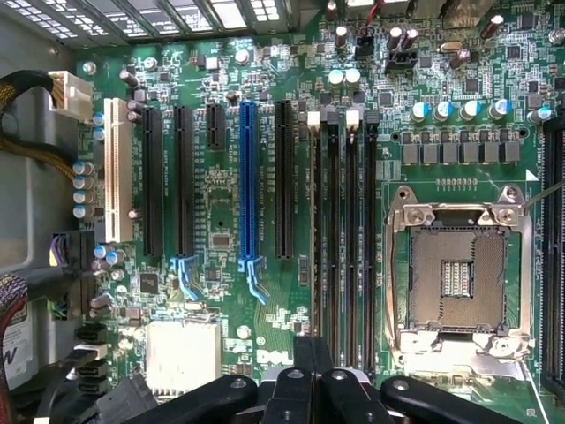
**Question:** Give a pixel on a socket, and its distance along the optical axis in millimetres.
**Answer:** (459, 277), 193 millimetres

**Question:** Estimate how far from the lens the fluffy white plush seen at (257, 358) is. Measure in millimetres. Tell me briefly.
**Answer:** I don't see the fluffy white plush anywhere in the frame.

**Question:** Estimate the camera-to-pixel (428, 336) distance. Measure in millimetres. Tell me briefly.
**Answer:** 193 millimetres or so.

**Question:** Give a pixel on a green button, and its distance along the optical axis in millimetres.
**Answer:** I can't see the green button here.

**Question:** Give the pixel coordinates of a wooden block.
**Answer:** I don't see any wooden block in this image.

